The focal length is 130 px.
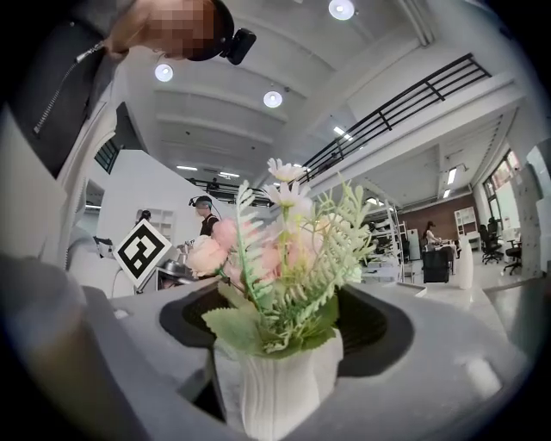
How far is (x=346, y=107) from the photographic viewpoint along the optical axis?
308.6 centimetres

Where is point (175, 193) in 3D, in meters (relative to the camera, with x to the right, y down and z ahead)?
(-2.615, -0.594, 2.752)

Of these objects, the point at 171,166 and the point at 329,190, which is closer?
the point at 329,190

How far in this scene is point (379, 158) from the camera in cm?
201.9

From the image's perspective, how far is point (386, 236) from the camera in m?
2.071

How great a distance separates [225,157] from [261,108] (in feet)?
9.921

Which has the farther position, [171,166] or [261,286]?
[171,166]

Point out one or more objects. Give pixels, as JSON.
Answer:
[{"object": "white ribbed vase", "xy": [275, 388]}]

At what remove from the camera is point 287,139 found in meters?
4.810

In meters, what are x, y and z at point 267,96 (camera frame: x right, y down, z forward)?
(-0.326, -3.415, 2.885)

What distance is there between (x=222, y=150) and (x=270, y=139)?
235.0cm

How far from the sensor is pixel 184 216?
111.20 inches

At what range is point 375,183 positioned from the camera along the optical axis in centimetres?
307.3

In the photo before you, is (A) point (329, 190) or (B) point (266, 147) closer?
(A) point (329, 190)

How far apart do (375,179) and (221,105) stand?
5.548 m

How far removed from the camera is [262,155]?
6096 mm

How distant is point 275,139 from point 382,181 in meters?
4.586

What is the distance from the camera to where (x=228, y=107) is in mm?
3723
